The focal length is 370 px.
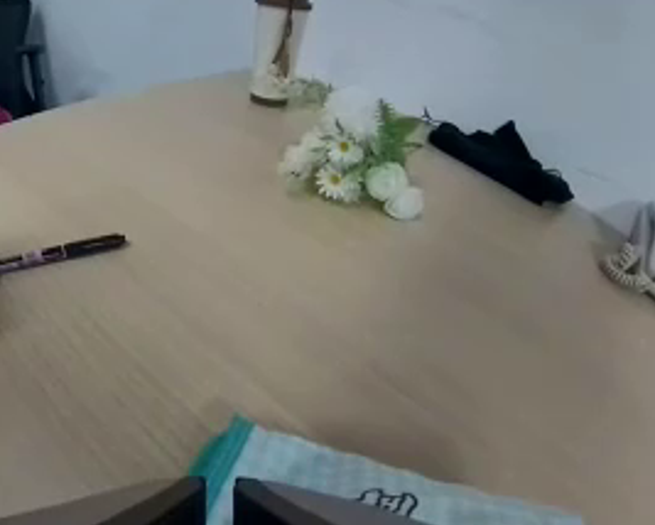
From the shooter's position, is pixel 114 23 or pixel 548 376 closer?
pixel 548 376

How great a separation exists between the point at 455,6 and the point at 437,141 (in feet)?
0.857

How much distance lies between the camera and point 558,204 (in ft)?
2.105

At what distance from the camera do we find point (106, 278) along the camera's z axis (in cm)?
24.1

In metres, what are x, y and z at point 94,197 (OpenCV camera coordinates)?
(-0.221, -0.070, 0.313)

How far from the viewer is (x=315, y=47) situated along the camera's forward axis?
2.610 feet

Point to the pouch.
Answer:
(425, 513)

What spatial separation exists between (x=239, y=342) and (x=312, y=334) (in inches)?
2.10

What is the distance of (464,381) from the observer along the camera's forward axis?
26.8cm

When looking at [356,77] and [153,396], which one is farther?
[356,77]

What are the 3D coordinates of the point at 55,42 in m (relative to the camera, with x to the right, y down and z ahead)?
(-1.095, -1.006, 1.224)

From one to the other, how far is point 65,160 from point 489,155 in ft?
2.089

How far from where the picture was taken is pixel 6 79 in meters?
1.164

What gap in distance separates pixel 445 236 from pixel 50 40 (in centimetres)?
180.4

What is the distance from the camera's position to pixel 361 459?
19.1 cm

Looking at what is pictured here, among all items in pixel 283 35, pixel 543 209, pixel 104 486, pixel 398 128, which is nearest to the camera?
pixel 104 486

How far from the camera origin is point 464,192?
54.0 centimetres

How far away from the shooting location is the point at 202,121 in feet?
1.678
